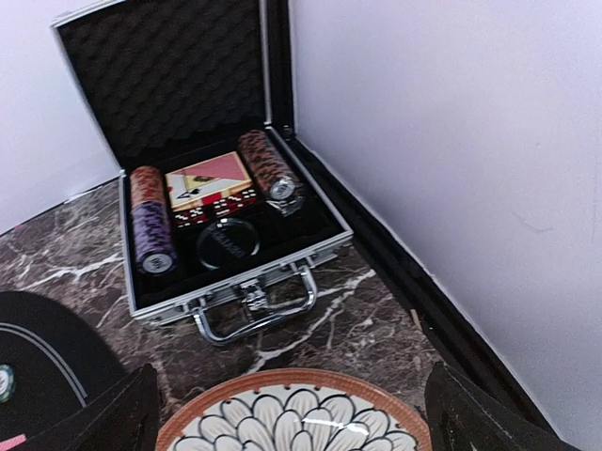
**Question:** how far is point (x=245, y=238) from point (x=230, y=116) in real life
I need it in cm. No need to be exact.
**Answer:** They're about 16 centimetres apart.

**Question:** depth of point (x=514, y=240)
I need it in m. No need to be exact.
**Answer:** The depth is 0.21 metres.

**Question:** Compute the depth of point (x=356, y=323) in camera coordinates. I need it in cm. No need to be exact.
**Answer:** 26 centimetres.

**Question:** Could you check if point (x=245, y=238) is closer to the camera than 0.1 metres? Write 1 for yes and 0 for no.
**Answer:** 0

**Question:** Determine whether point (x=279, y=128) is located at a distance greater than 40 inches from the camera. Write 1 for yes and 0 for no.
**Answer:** 0

